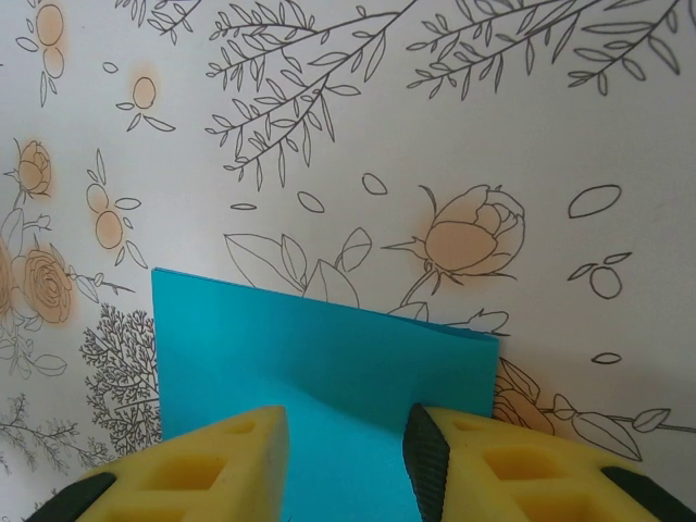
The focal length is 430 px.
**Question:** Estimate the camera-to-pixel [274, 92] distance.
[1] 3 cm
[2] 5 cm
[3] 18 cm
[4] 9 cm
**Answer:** [4] 9 cm

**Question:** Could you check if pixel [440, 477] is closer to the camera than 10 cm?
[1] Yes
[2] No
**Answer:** [1] Yes

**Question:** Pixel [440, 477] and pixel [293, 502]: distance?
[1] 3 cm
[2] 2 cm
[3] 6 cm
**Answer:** [3] 6 cm

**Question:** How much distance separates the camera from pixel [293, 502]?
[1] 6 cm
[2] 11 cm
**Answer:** [2] 11 cm

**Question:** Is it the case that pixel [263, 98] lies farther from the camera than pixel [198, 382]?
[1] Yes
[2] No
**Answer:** [2] No

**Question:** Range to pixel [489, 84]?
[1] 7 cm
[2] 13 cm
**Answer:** [1] 7 cm

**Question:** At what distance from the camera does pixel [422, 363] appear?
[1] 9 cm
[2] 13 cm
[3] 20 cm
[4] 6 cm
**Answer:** [1] 9 cm

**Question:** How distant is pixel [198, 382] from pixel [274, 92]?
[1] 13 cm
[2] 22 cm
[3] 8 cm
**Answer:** [3] 8 cm

